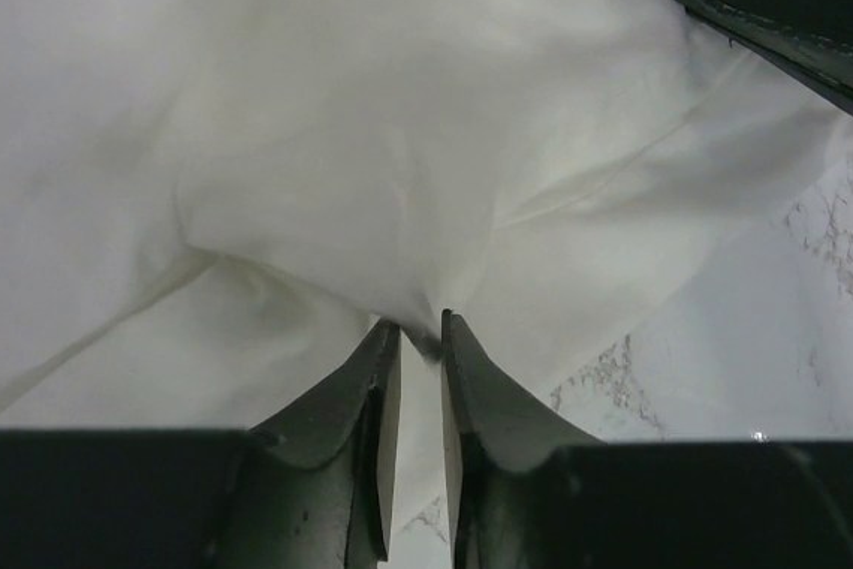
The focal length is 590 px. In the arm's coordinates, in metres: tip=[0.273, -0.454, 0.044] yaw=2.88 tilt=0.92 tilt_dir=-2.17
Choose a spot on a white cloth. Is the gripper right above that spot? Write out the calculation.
White cloth: pixel (247, 123)
Going straight down, the gripper lands at: (381, 316)
Offset right in the image ≈ -0.038 m
Offset up in the image ≈ 0.054 m
Image right, in the arm's axes = (cos(yaw), sin(yaw)) = (cos(2.88), sin(2.88)) = (-0.966, 0.259)
Image up, in the arm's axes = (-sin(yaw), cos(yaw)) = (-0.259, -0.966)
Move = offset right × image right + offset up × image up = -0.038 × (-0.966, 0.259) + 0.054 × (-0.259, -0.966) = (0.023, -0.062) m
New position = tip + move = (0.273, -0.454) + (0.023, -0.062) = (0.296, -0.516) m
Length of the move = √(0.023² + (-0.062)²) = 0.066 m
Lined up (within 0.02 m)? 0.066 ≥ 0.02, so no
